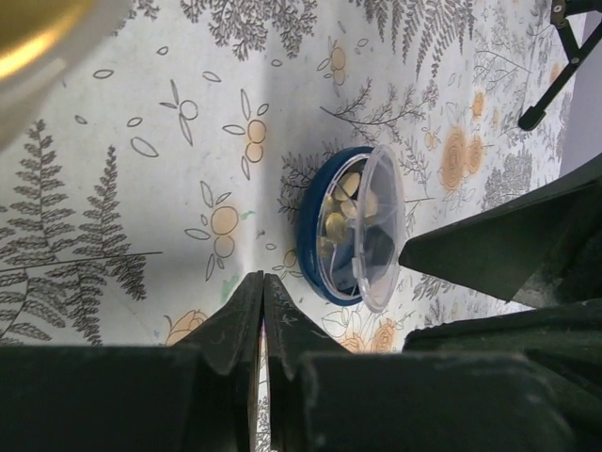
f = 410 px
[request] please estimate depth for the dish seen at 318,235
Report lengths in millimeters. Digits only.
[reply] 174
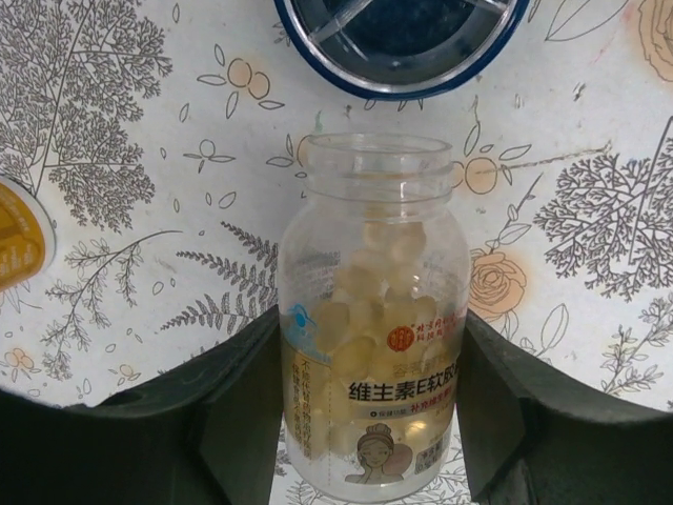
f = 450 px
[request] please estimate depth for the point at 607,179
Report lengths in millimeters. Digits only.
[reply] 141
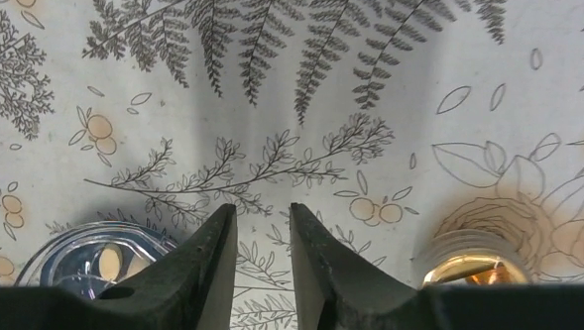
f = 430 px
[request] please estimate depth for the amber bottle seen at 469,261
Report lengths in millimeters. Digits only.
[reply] 153
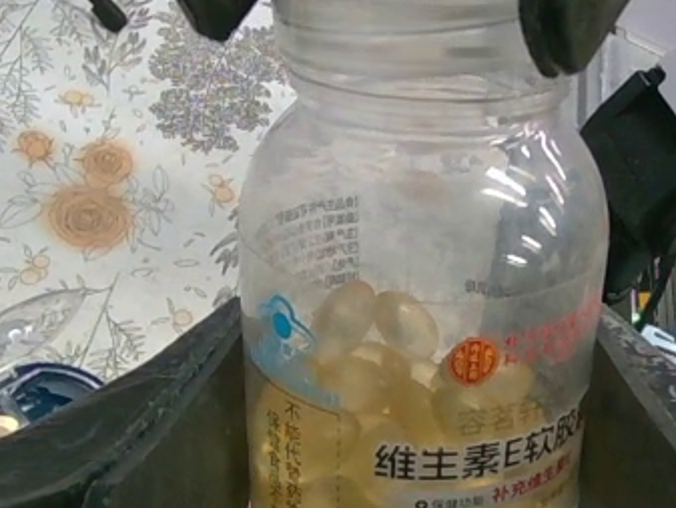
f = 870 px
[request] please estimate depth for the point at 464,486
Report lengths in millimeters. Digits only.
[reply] 110
